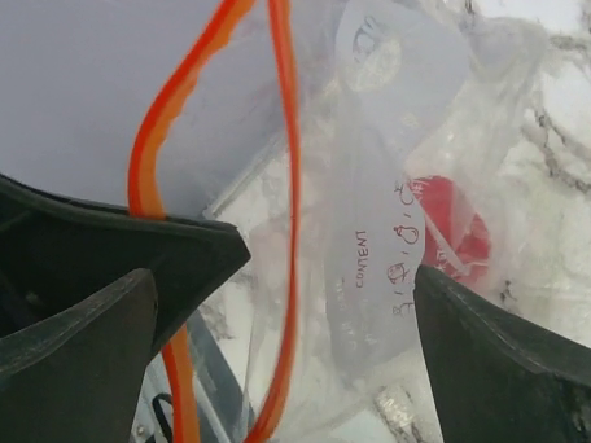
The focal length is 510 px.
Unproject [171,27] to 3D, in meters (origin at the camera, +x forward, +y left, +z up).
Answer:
(0.429, 0.105, 0.164)

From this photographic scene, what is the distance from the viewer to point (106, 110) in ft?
1.465

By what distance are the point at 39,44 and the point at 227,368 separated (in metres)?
0.307

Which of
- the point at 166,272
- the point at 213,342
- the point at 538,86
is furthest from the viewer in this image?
the point at 213,342

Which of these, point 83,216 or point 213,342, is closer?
point 83,216

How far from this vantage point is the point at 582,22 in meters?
0.384

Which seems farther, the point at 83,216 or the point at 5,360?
the point at 83,216

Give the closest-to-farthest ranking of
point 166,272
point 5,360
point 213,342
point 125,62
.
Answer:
1. point 5,360
2. point 166,272
3. point 125,62
4. point 213,342

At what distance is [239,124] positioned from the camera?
531 mm

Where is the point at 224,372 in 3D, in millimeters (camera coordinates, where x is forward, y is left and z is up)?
(459, 63, -135)

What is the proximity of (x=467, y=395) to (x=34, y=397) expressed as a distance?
7.9cm

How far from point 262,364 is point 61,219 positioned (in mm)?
316

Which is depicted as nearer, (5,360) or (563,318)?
(5,360)

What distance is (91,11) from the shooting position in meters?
0.388

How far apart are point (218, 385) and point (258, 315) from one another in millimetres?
72

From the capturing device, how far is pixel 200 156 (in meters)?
0.531

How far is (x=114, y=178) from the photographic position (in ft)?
1.626

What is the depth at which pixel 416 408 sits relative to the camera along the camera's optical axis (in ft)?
1.177

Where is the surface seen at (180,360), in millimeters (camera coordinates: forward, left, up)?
(196, 44, -53)

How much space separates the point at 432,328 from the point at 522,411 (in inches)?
2.05

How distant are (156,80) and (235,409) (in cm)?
29.7

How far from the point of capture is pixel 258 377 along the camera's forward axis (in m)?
0.439

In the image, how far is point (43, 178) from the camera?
45.6 cm
